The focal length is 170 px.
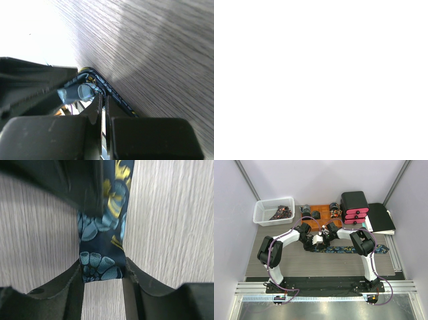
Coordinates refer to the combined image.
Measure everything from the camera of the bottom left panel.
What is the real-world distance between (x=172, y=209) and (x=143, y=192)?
0.107ft

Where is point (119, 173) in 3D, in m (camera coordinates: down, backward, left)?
(-0.055, -0.139, -0.010)

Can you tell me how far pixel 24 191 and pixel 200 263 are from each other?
0.615 ft

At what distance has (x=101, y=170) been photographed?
103mm

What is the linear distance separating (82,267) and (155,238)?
82 mm

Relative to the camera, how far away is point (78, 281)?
0.345ft

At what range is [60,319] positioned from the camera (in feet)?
0.212

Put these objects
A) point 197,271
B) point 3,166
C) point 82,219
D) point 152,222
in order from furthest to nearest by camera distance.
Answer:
point 197,271 > point 152,222 > point 82,219 > point 3,166

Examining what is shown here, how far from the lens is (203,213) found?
6.39 inches

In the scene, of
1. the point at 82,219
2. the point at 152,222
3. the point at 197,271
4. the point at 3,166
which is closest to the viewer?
the point at 3,166

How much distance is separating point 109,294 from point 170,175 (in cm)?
13.4

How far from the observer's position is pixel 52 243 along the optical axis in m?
0.162

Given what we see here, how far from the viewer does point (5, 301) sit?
34mm

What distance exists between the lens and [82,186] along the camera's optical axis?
113 millimetres

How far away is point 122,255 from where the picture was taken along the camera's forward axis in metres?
0.133

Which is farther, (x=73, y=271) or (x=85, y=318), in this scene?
(x=85, y=318)

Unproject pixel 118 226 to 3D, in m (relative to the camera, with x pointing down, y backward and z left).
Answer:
(-0.011, -0.141, -0.010)

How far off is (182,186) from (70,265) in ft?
0.429

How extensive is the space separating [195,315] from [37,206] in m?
0.148

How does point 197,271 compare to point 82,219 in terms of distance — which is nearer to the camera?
point 82,219

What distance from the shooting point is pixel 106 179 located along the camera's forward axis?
13.7 centimetres

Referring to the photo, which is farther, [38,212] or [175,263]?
[175,263]

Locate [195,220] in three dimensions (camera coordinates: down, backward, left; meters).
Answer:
(-0.020, -0.164, -0.087)
